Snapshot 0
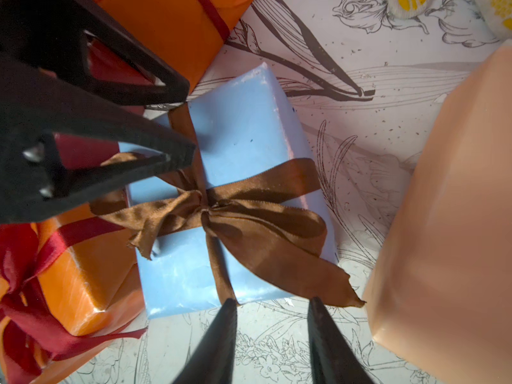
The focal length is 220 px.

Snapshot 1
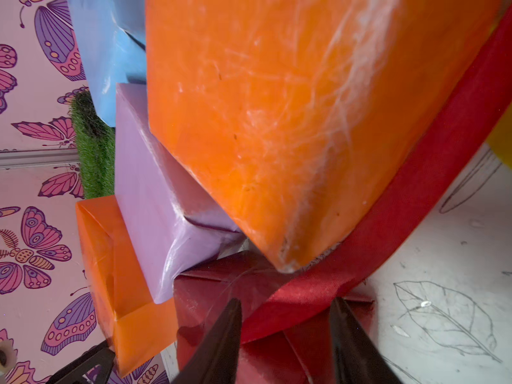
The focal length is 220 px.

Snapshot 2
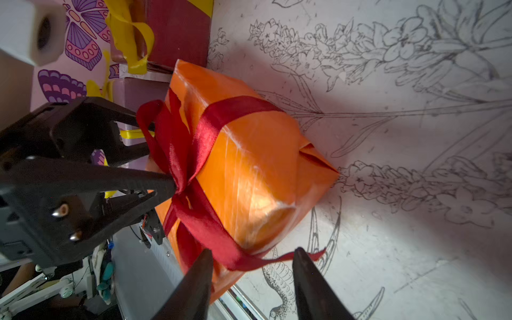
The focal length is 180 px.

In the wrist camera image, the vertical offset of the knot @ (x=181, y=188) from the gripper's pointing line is 12 mm up.
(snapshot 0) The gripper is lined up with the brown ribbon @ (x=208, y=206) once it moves 39 mm left and 19 mm up.
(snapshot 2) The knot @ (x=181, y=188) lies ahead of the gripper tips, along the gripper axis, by 42 mm.
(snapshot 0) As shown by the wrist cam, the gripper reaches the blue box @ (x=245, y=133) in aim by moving up.
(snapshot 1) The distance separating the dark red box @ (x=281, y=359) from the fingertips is 27 mm.
